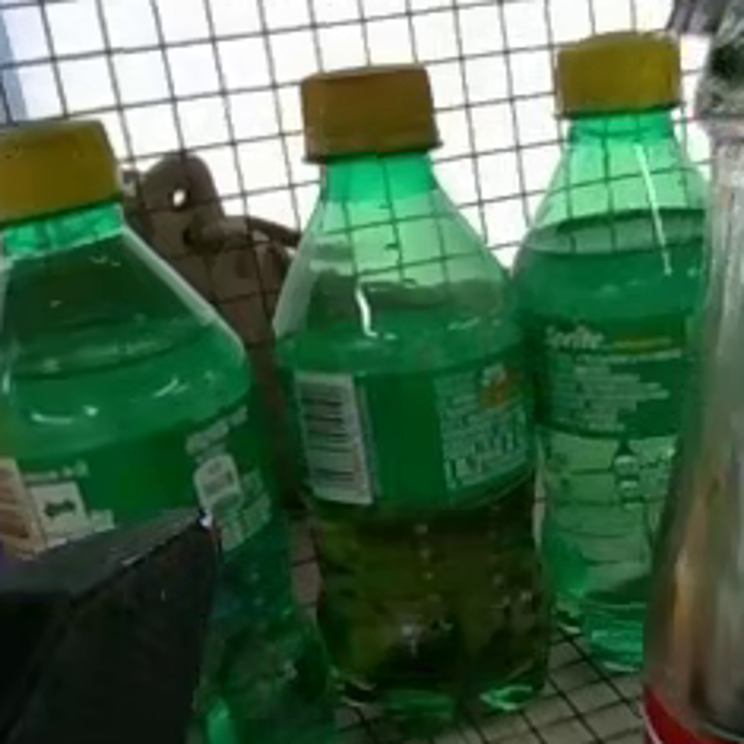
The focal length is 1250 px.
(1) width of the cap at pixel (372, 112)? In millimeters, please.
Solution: 18 millimeters
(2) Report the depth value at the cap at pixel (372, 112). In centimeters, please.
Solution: 28.0 centimeters
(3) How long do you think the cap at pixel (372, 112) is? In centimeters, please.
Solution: 2.9 centimeters
